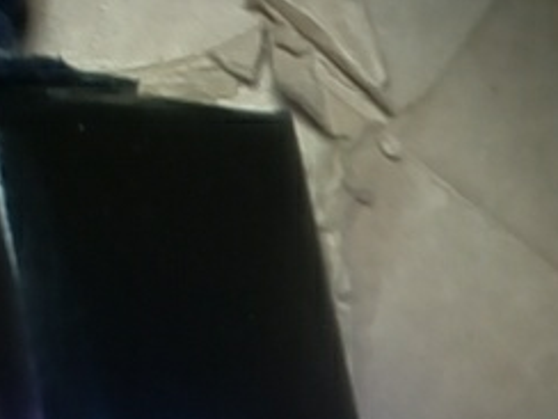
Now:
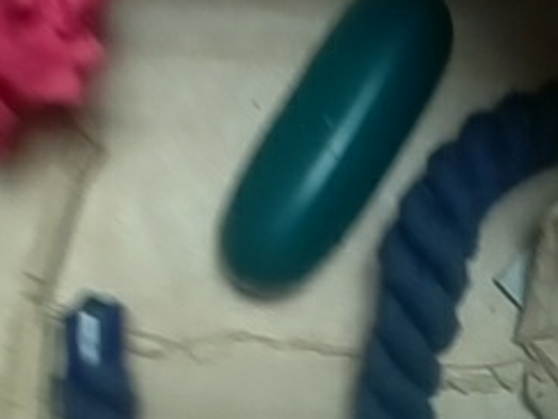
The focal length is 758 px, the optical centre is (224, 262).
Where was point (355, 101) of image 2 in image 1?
out of view
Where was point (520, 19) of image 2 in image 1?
out of view
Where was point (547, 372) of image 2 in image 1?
[304, 37]
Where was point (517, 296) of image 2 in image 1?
out of view
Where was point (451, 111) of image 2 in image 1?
out of view
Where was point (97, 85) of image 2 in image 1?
out of view
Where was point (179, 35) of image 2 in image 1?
out of view
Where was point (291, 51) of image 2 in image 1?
out of view
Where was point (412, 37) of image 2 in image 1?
out of view
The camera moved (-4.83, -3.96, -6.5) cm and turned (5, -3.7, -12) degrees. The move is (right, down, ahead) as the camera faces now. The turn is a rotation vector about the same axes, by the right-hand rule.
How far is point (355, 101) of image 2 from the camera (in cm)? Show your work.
In image 1: out of view, so can't triangulate
Depth by eye ≈ 14.5 cm
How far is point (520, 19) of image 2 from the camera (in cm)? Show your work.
In image 1: out of view, so can't triangulate
Depth by eye ≈ 16.2 cm
